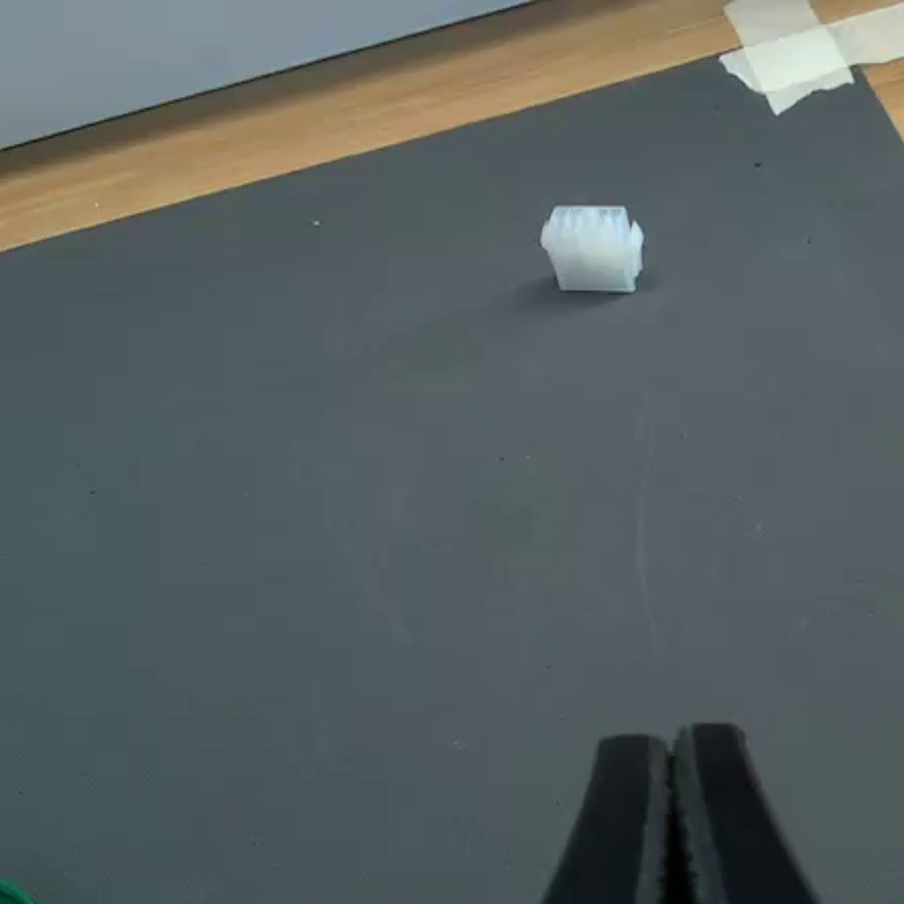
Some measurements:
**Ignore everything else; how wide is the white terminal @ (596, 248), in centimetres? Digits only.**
3.1

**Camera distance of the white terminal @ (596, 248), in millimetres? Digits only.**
367

